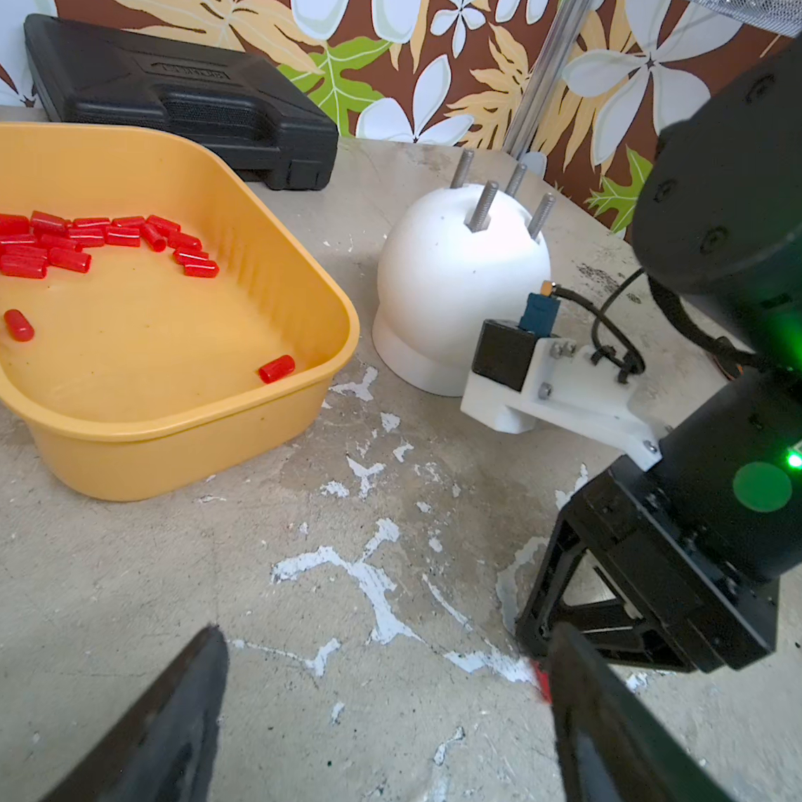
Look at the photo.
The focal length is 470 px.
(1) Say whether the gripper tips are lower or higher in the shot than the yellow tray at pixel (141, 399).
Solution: In the shot, the gripper tips appear lower than the yellow tray at pixel (141, 399).
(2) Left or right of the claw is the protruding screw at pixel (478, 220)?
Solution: Right, I think.
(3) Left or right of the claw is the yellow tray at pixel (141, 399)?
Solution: Left, I think.
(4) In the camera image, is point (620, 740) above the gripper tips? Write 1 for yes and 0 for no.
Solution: 0.
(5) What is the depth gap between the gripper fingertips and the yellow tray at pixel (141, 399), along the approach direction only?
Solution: 16.5 centimeters in the pointing direction.
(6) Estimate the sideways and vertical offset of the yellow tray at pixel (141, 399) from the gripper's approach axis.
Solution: You'd move 13.7 centimeters to the left and 3.4 centimeters down.
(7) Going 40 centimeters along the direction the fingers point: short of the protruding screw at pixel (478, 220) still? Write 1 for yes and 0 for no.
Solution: 0
